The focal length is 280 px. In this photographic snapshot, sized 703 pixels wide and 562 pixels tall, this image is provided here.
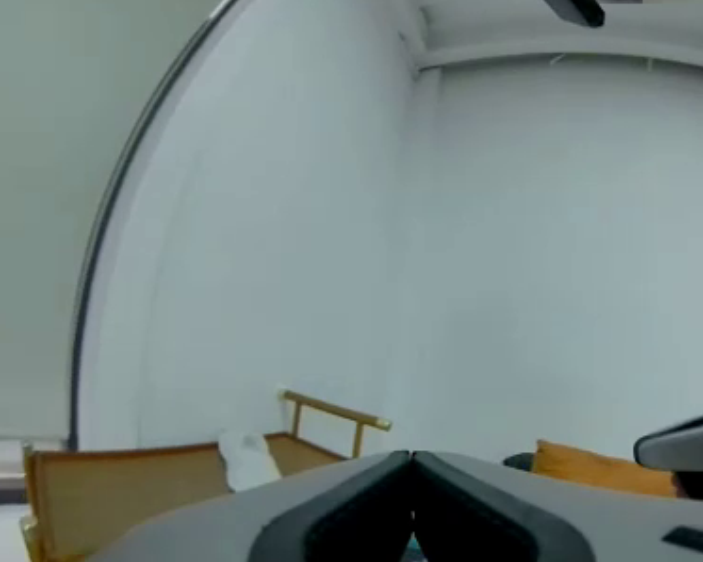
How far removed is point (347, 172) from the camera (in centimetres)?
111.4

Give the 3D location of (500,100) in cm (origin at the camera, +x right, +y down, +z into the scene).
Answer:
(77.8, -103.9, 132.2)

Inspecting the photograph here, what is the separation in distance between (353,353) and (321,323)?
23.6 cm

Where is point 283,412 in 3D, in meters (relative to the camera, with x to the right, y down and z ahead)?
(-0.233, 0.419, 0.874)

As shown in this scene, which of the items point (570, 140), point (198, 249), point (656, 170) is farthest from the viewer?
point (570, 140)

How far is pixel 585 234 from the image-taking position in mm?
931

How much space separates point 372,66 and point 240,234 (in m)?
1.06

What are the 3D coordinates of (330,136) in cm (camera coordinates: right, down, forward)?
(-8.9, -53.6, 102.6)

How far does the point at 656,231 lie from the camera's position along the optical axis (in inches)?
29.67

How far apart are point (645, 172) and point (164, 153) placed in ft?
5.64

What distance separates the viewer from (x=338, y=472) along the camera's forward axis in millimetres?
83

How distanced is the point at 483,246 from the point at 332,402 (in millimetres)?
930

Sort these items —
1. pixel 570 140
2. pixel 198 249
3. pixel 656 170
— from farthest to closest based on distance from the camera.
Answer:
pixel 570 140 > pixel 656 170 > pixel 198 249

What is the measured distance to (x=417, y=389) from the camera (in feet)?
3.82

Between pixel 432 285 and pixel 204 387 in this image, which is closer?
pixel 204 387

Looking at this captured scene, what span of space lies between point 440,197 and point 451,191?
63mm

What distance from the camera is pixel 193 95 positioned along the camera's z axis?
607 millimetres

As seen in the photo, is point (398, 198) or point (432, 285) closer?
point (432, 285)

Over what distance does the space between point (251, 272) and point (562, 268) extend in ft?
3.73

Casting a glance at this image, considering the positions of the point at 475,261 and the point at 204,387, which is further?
the point at 475,261

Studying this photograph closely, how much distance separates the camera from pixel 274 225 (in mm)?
852

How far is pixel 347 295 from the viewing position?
3.737 feet

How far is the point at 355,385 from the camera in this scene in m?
1.17
